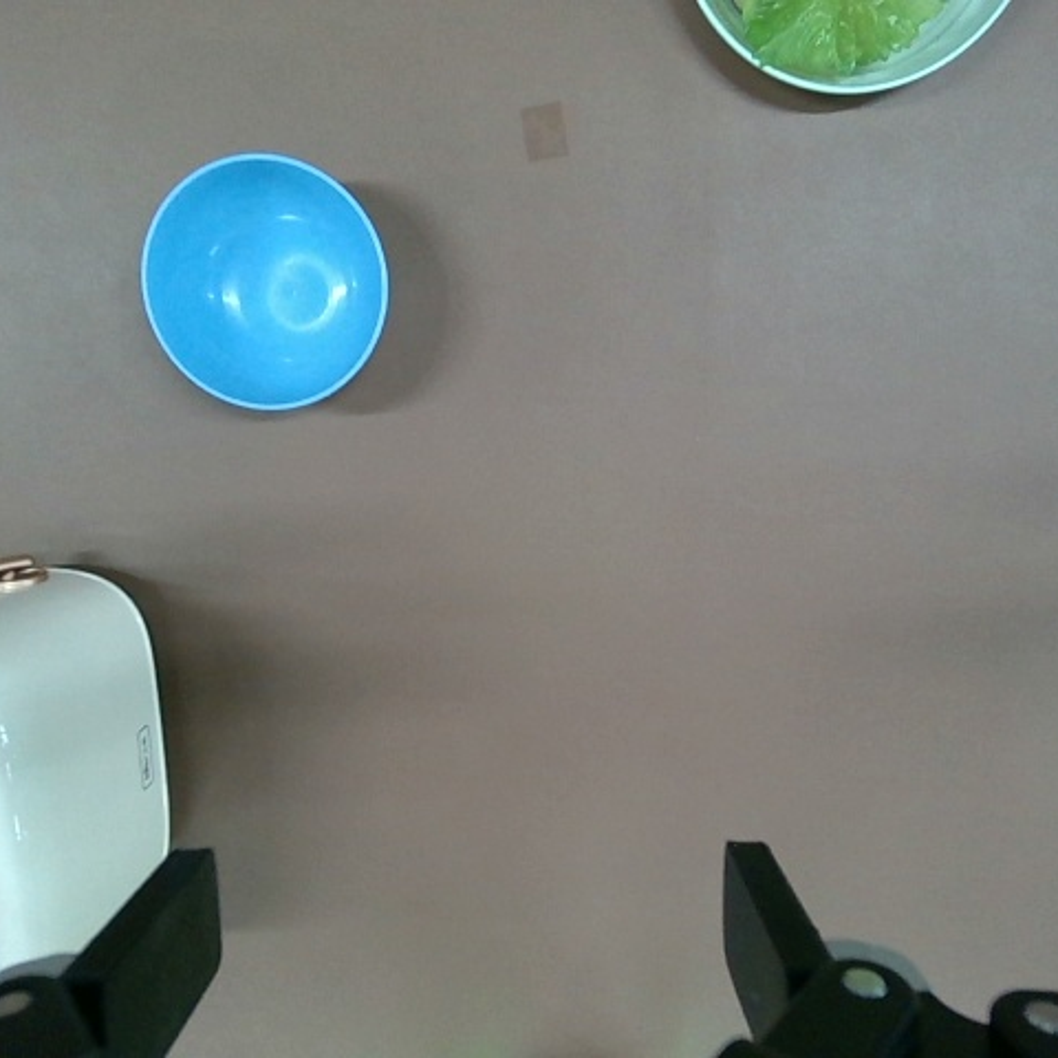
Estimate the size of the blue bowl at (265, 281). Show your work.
True span ≈ 13.7 cm
Edges: (264, 155), (264, 408)
Span in pixels = 408 - 155 = 253 px
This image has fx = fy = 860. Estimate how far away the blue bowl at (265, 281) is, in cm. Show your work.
Distance from the camera = focal length · true span / span in pixels = 860 · 13.7 / 253 = 46.6 cm
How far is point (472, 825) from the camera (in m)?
0.589
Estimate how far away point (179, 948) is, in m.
0.133
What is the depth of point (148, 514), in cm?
54.6
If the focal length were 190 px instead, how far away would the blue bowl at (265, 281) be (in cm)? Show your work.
Distance from the camera = focal length · true span / span in pixels = 190 · 13.7 / 253 = 10.3 cm
